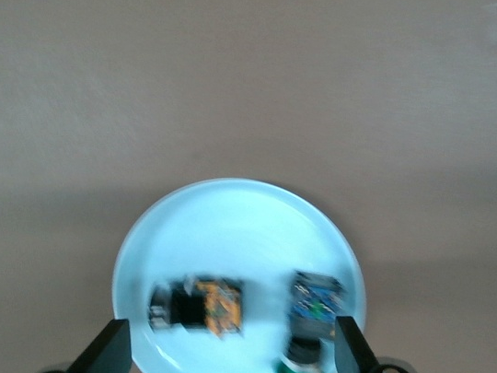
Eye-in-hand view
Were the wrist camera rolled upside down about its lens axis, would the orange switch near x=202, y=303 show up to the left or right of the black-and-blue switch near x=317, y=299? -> right
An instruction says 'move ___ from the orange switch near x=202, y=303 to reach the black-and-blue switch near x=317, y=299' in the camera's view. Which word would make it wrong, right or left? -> left
